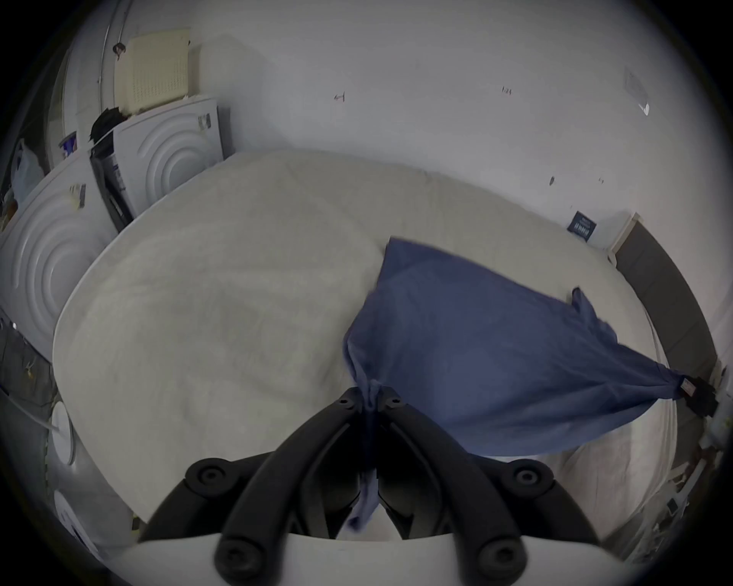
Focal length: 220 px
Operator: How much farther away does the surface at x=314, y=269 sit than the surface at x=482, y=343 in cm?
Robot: 5.5cm.
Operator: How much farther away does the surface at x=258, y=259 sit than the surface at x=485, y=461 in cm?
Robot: 27.0cm.
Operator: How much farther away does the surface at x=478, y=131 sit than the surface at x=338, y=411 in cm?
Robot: 54.6cm.
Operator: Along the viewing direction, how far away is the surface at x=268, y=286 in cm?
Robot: About 29.1cm.
